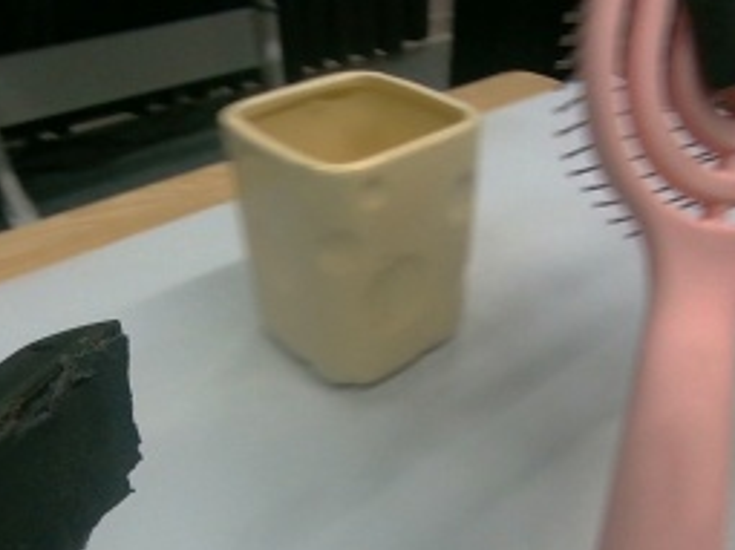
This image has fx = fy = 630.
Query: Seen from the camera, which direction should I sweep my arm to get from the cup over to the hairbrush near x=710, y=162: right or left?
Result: Right.
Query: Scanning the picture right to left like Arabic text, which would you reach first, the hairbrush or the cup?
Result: The hairbrush.
